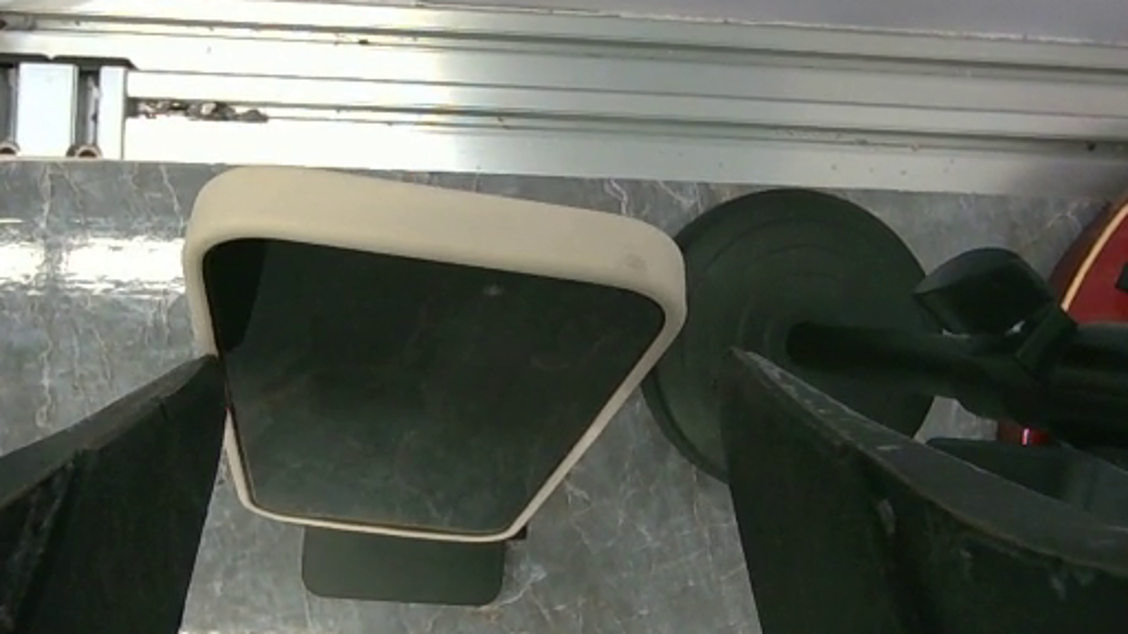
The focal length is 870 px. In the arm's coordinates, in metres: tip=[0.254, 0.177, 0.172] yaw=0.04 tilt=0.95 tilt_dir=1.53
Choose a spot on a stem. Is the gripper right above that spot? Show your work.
Stem: at (886, 357)
Where the gripper would land: (467, 380)
Offset right in the image ≈ 0.123 m
Offset up in the image ≈ 0.001 m
Image right, in the arm's axes = (cos(yaw), sin(yaw)) = (cos(0.04), sin(0.04)) = (0.999, 0.040)
Image up, in the arm's axes = (-sin(yaw), cos(yaw)) = (-0.040, 0.999)
Move = offset right × image right + offset up × image up = 0.123 × (0.999, 0.040) + 0.001 × (-0.040, 0.999) = (0.123, 0.006) m
New position = tip + move = (0.254, 0.177) + (0.123, 0.006) = (0.377, 0.183) m
Distance to move = √(0.123² + 0.006²) = 0.123 m
Lined up (within 0.02 m)? 0.123 ≥ 0.02, so no
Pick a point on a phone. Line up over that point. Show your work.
Phone: at (424, 370)
Where the gripper would land: (467, 380)
Offset right in the image ≈ -0.007 m
Offset up in the image ≈ 0.001 m
Image right, in the arm's axes = (cos(yaw), sin(yaw)) = (cos(0.04), sin(0.04)) = (0.999, 0.040)
Image up, in the arm's axes = (-sin(yaw), cos(yaw)) = (-0.040, 0.999)
Move = offset right × image right + offset up × image up = -0.007 × (0.999, 0.040) + 0.001 × (-0.040, 0.999) = (-0.007, 0.001) m
New position = tip + move = (0.254, 0.177) + (-0.007, 0.001) = (0.247, 0.178) m
Distance to move = √((-0.007)² + 0.001²) = 0.007 m
Lined up to begin with (within 0.02 m)? 0.007 < 0.02, so yes
